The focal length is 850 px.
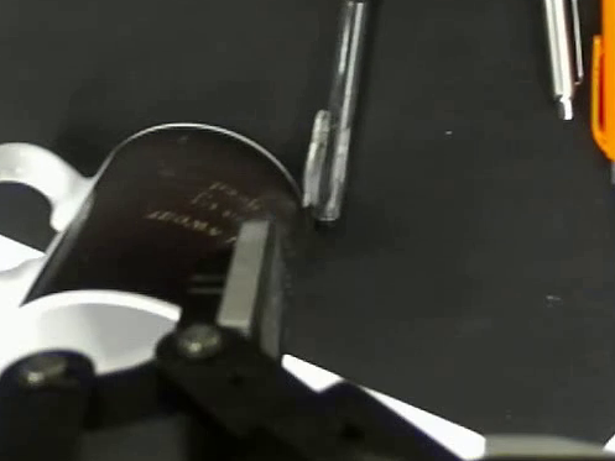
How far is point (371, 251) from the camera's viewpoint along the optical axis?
1.122 ft

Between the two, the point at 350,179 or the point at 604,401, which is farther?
the point at 604,401

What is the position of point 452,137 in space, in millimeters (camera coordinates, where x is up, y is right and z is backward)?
(34, 53, -306)

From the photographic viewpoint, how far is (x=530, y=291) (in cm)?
34.3

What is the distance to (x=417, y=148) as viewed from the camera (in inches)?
12.22

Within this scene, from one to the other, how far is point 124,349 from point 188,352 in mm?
210

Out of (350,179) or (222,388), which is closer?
(222,388)

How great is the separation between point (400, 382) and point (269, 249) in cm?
25.0

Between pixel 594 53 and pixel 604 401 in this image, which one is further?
pixel 604 401

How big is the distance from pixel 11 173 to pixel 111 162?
3.5cm

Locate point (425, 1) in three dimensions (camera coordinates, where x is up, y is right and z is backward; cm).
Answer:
(7.7, 3.9, -27.6)

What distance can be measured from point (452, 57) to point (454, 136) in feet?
0.103

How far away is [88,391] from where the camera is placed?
0.355 ft

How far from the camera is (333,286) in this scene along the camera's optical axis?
0.356 metres

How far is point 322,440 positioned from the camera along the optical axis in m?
0.092

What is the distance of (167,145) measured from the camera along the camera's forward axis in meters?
0.308

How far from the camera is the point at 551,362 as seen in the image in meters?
0.366

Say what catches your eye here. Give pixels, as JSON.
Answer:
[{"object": "slim clear-and-black pen", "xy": [349, 50]}]
